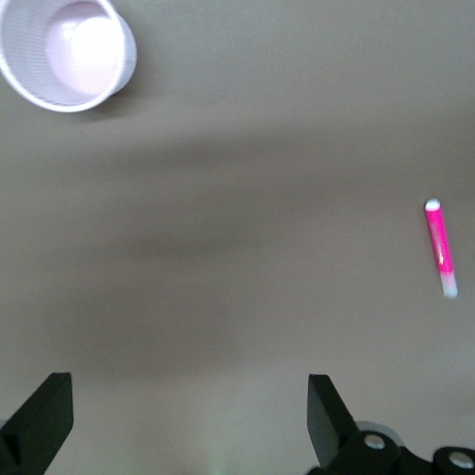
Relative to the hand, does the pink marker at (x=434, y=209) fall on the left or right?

right

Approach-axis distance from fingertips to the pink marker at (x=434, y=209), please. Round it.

~28cm

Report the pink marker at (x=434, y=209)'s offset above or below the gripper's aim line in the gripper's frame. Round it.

6cm up

